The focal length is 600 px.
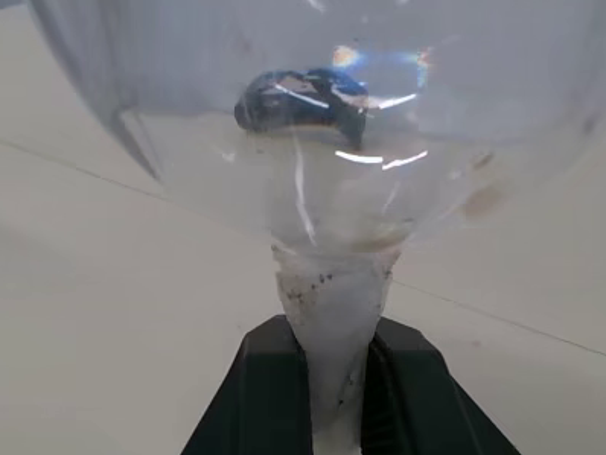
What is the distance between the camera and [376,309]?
0.079 metres

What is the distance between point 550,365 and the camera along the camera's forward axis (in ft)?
0.587

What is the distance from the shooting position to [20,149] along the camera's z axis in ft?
1.022

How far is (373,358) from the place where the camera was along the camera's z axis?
0.079 metres

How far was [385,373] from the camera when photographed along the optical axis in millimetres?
75

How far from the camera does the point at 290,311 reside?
79 millimetres

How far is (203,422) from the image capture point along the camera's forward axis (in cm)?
6.7

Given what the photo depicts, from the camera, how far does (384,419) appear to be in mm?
72
